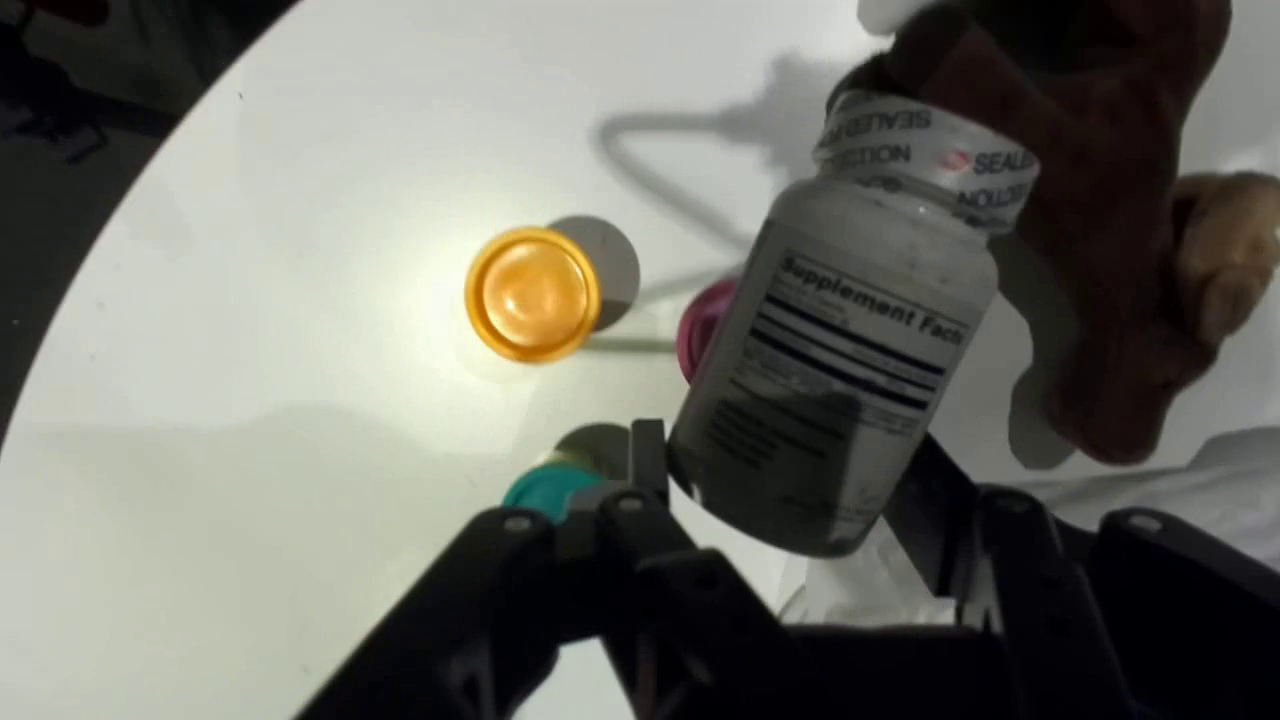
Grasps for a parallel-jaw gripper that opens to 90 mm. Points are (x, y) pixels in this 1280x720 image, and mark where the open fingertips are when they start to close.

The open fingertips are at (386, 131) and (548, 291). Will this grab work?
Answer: No

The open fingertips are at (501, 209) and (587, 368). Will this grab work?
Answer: Yes

